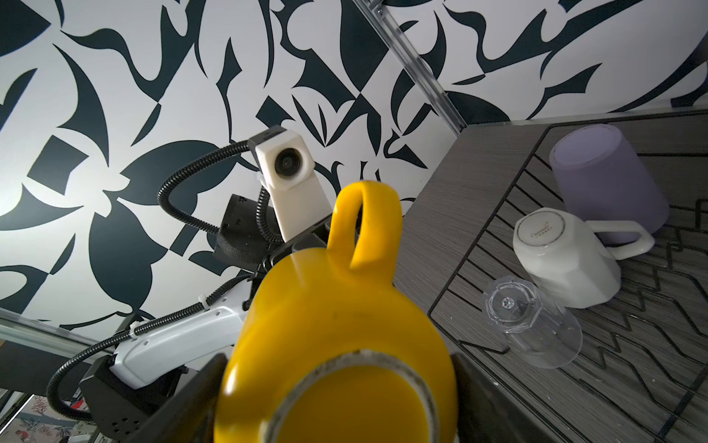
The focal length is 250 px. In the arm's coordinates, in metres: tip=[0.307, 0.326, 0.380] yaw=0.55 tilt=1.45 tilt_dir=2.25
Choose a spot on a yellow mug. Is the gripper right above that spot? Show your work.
Yellow mug: at (340, 370)
Spot straight below the gripper: (342, 364)
Gap right in the image ≈ 0.021 m
Gap up in the image ≈ -0.015 m
Image right, in the arm's axes = (cos(yaw), sin(yaw)) = (cos(0.55), sin(0.55)) = (0.853, 0.523)
Image up, in the arm's axes = (-sin(yaw), cos(yaw)) = (-0.523, 0.853)
Move = gap right × image right + gap up × image up = 0.021 × (0.853, 0.523) + (-0.015) × (-0.523, 0.853) = (0.026, -0.002) m
Goal = tip + move = (0.307, 0.326) + (0.026, -0.002) = (0.333, 0.324) m
Distance to move = √(0.026² + (-0.002)²) = 0.026 m
Lined up (within 0.02 m)? 0.026 ≥ 0.02, so no
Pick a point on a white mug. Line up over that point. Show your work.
White mug: at (571, 266)
Spot straight below the gripper: (342, 364)
Gap right in the image ≈ 0.096 m
Gap up in the image ≈ 0.138 m
Image right, in the arm's axes = (cos(yaw), sin(yaw)) = (cos(0.55), sin(0.55)) = (0.853, 0.523)
Image up, in the arm's axes = (-sin(yaw), cos(yaw)) = (-0.523, 0.853)
Move = gap right × image right + gap up × image up = 0.096 × (0.853, 0.523) + 0.138 × (-0.523, 0.853) = (0.010, 0.168) m
Goal = tip + move = (0.307, 0.326) + (0.010, 0.168) = (0.317, 0.494) m
Distance to move = √(0.010² + 0.168²) = 0.168 m
Lined up to begin with (within 0.02 m)? 0.168 ≥ 0.02, so no
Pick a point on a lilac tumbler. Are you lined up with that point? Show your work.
Lilac tumbler: at (608, 186)
Spot straight below the gripper: (342, 364)
Gap right in the image ≈ 0.168 m
Gap up in the image ≈ 0.187 m
Image right, in the arm's axes = (cos(yaw), sin(yaw)) = (cos(0.55), sin(0.55)) = (0.853, 0.523)
Image up, in the arm's axes = (-sin(yaw), cos(yaw)) = (-0.523, 0.853)
Move = gap right × image right + gap up × image up = 0.168 × (0.853, 0.523) + 0.187 × (-0.523, 0.853) = (0.046, 0.247) m
Goal = tip + move = (0.307, 0.326) + (0.046, 0.247) = (0.353, 0.573) m
Distance to move = √(0.046² + 0.247²) = 0.251 m
Lined up (within 0.02 m)? 0.251 ≥ 0.02, so no
